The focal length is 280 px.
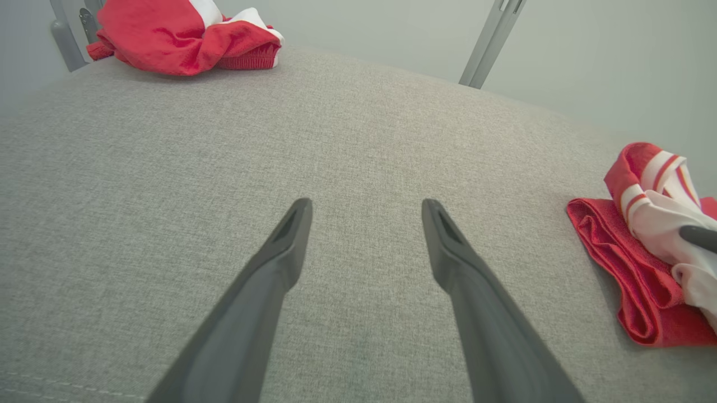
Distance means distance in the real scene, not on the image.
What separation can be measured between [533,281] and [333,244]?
0.14 m

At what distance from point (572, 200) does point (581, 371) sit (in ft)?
0.47

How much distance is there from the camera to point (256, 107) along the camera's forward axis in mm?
251

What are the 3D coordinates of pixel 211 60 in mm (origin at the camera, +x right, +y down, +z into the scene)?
(-140, -127, 258)

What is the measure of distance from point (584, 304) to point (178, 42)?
0.40m

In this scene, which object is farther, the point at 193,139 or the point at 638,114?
the point at 638,114

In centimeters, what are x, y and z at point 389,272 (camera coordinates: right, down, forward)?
(2.0, 5.0, 17.1)

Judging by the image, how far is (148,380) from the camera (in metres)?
0.12

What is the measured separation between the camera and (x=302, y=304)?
15.1 centimetres

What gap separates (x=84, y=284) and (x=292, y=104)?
203 mm

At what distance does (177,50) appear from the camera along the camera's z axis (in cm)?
24.6

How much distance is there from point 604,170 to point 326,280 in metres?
0.36

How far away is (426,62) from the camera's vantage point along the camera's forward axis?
27.61 inches

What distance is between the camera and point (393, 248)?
0.596 ft

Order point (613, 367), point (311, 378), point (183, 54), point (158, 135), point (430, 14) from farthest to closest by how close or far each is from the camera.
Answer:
point (430, 14) → point (183, 54) → point (158, 135) → point (613, 367) → point (311, 378)

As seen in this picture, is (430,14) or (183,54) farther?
(430,14)

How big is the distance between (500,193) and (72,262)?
295mm

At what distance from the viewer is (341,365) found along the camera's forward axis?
0.455 feet

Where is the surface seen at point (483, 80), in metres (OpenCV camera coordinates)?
(0.339, -0.305, 0.732)

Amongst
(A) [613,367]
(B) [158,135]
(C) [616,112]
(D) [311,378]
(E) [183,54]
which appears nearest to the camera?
(D) [311,378]

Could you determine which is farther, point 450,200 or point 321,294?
point 450,200

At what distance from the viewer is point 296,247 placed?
3.33 inches

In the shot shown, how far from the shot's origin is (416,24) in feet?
2.09
